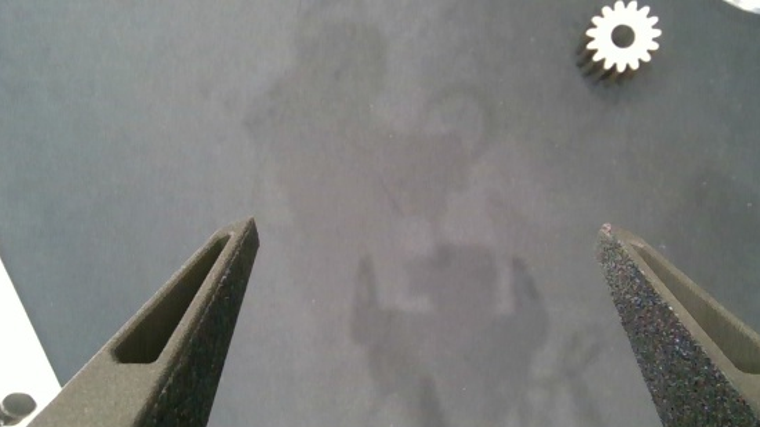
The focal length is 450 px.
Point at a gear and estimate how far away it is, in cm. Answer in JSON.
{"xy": [618, 46], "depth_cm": 28.1}
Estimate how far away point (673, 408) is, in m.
0.092
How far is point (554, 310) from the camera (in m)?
0.305
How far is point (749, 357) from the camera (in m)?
0.084
